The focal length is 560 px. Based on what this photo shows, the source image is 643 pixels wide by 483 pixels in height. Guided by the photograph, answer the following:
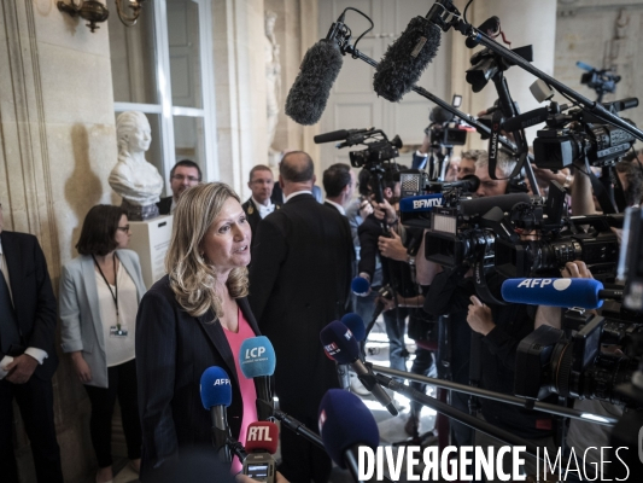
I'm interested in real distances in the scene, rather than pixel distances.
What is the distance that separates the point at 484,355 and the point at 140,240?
2.06 m

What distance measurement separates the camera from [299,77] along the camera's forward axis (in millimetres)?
2182

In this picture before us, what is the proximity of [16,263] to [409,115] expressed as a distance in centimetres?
604

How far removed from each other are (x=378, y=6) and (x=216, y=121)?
3441 millimetres

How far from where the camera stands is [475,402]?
207cm

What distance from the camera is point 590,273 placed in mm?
1576

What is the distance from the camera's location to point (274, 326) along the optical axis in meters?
2.85

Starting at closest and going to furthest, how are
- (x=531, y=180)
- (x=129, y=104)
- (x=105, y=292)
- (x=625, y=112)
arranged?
(x=531, y=180)
(x=105, y=292)
(x=129, y=104)
(x=625, y=112)

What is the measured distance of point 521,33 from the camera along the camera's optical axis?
606 cm

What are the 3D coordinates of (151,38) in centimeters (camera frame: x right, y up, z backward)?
(-137, 164, -448)

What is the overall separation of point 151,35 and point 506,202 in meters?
3.56

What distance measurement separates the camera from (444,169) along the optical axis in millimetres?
3601

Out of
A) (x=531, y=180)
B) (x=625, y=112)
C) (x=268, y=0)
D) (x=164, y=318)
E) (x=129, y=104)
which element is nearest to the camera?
(x=164, y=318)

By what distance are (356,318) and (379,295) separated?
1816mm

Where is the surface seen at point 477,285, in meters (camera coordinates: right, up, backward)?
(0.52, -0.15, -1.89)

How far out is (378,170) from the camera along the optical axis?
320cm

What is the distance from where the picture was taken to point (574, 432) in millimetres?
1894

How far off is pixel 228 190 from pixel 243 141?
3828 mm

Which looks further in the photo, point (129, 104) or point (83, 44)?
point (129, 104)

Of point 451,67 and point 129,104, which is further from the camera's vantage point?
point 451,67

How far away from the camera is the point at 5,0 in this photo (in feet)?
8.57

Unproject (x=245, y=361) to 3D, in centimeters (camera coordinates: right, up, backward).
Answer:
(-19, -30, -140)

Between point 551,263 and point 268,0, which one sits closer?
point 551,263
